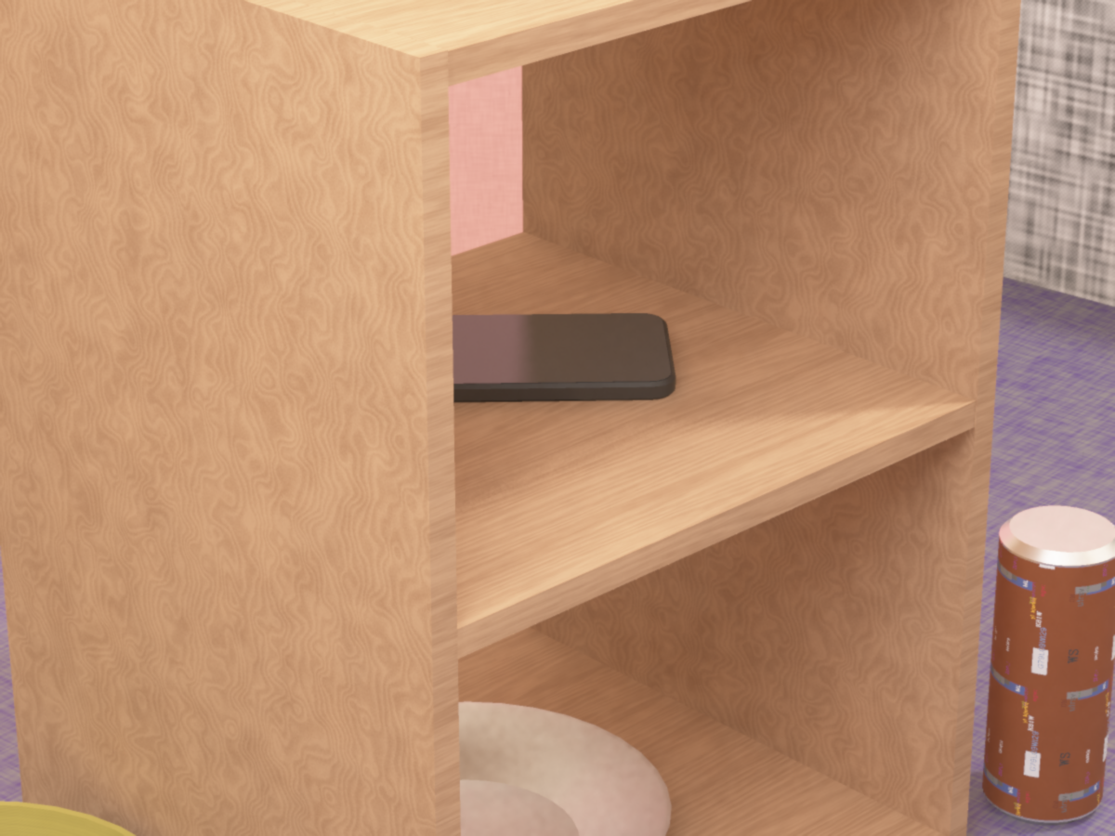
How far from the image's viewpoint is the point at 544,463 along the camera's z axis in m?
1.127

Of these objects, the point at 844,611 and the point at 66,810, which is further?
the point at 844,611

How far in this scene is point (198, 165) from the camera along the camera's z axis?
1.018 meters

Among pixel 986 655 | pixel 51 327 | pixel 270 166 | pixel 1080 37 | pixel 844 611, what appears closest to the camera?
pixel 270 166

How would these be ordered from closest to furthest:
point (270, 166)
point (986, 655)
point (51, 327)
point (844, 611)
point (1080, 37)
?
point (270, 166) < point (51, 327) < point (844, 611) < point (986, 655) < point (1080, 37)

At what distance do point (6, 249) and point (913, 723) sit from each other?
432 mm

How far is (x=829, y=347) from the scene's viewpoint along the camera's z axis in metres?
1.231

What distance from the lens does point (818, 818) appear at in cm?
127.8

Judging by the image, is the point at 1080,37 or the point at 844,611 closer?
the point at 844,611

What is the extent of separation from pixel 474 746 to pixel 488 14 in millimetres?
449

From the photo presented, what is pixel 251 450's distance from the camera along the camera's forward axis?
41.14 inches

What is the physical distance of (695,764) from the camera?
132.0 cm

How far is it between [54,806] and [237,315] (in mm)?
269

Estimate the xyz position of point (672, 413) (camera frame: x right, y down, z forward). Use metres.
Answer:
(0.045, -0.002, 1.170)

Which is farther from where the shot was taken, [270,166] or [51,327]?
[51,327]

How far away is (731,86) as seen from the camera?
1.231 meters

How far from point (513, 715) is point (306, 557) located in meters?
0.302

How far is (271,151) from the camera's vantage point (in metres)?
0.985

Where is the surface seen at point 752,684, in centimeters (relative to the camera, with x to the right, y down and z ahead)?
(8.8, 12.0, 133.0)

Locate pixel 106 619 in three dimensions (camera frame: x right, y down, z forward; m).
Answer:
(-0.176, 0.079, 1.153)

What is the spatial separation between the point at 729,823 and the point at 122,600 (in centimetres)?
29.7

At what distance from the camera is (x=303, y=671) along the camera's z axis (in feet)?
3.481

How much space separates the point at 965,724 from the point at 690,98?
0.289 metres
